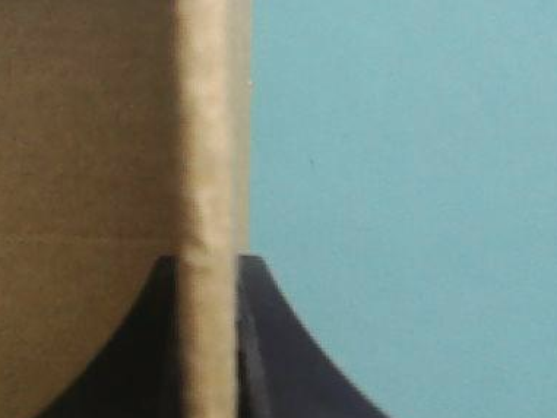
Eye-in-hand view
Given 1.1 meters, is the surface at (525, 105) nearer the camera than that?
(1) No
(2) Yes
2
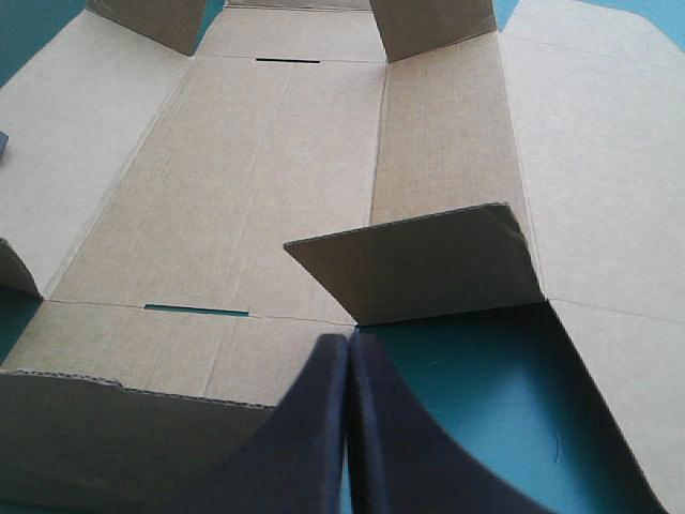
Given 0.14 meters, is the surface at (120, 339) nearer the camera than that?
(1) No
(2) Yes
1
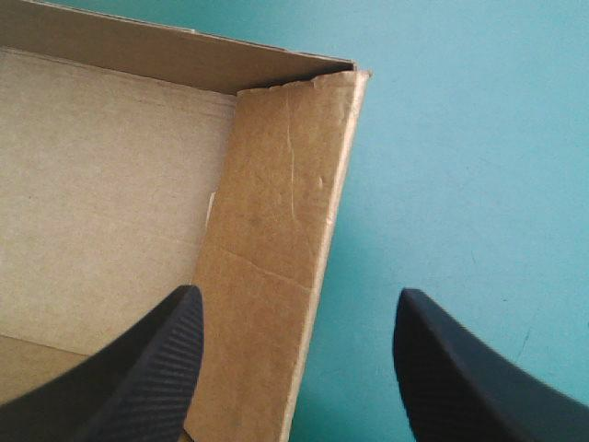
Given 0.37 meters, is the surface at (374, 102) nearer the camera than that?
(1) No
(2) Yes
2
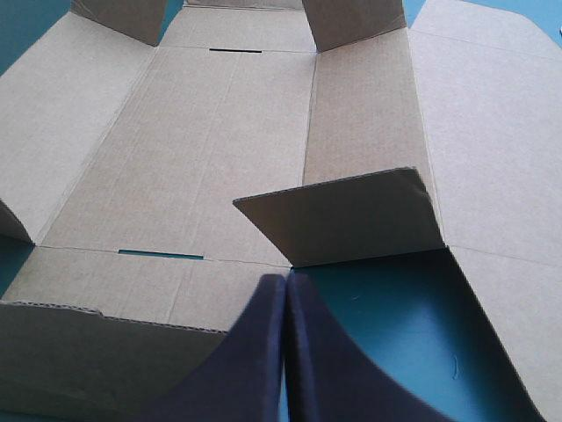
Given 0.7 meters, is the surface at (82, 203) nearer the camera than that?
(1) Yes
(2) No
1
